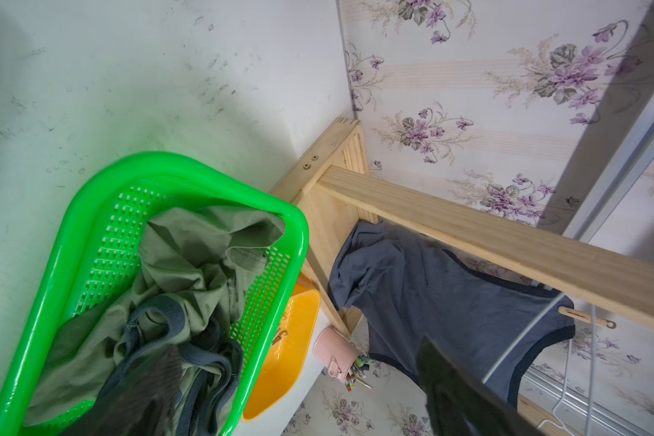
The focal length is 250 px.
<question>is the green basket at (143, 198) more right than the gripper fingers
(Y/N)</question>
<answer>N</answer>
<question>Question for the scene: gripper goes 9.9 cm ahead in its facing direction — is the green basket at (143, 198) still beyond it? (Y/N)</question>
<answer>Y</answer>
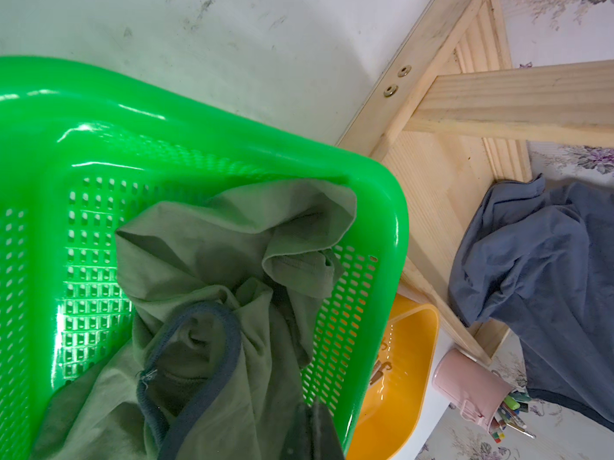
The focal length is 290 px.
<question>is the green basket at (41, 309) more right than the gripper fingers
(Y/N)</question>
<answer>N</answer>
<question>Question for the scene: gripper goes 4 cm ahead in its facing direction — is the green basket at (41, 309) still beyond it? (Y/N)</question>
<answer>Y</answer>
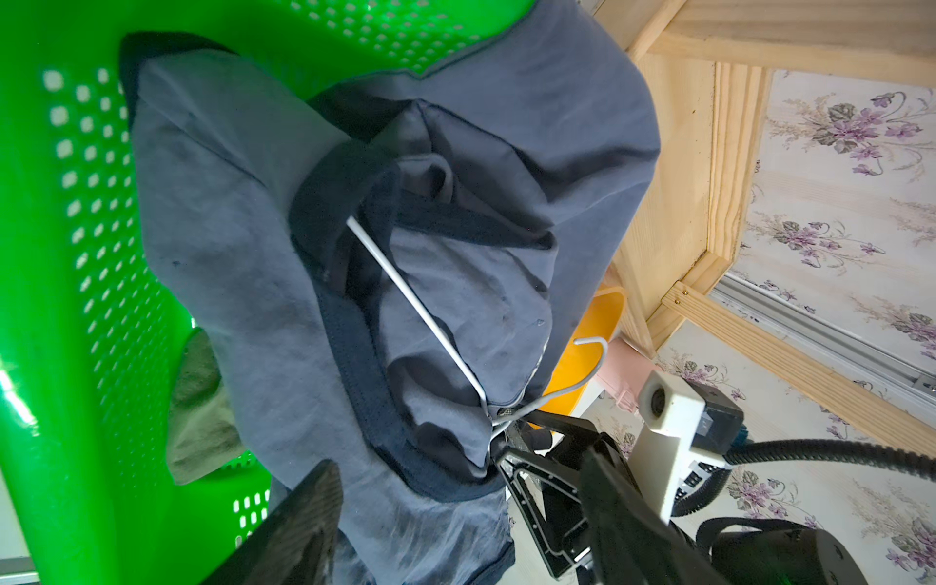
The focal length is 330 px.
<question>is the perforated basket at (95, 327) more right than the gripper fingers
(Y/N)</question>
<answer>N</answer>
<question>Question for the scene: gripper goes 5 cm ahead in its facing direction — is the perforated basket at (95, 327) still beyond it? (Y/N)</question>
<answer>N</answer>
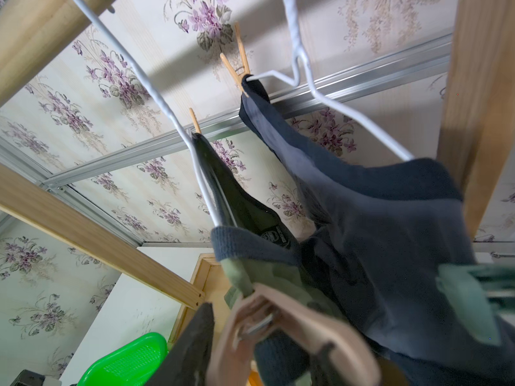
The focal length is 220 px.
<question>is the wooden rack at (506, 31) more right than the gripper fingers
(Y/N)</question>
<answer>Y</answer>
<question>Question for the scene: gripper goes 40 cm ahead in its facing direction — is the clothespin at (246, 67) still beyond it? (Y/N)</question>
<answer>N</answer>
